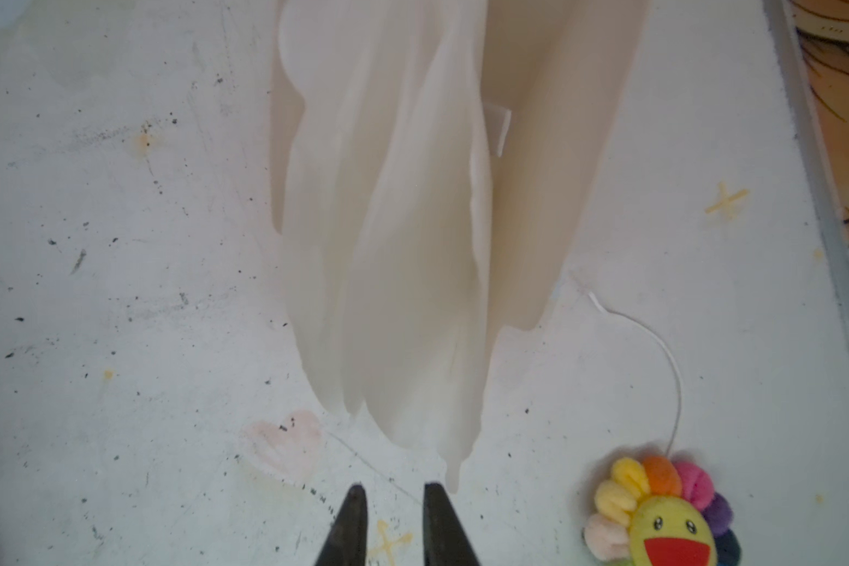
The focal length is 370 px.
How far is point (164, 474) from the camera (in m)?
0.171
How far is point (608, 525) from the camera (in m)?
0.166
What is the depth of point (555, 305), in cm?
18.0
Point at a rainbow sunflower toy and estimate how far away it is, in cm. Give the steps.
Location: (662, 536)
Edge pixels: (584, 529), (729, 529)
Size in pixels = 729 - 584 = 145 px
Real size: about 6.5 cm
Depth = focal length * real size / size in pixels = 370 * 6.5 / 145 = 16.6 cm
